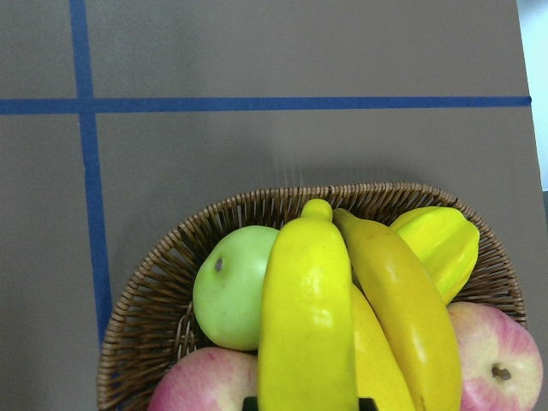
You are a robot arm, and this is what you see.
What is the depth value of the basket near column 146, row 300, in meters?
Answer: 0.239 m
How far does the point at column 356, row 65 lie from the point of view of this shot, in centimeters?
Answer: 32.6 cm
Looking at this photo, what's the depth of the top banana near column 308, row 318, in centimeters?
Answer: 13.5 cm
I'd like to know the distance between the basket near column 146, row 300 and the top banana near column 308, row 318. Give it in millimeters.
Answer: 138 mm
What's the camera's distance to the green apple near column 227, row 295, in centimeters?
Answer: 21.9 cm
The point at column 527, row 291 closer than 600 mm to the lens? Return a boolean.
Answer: true
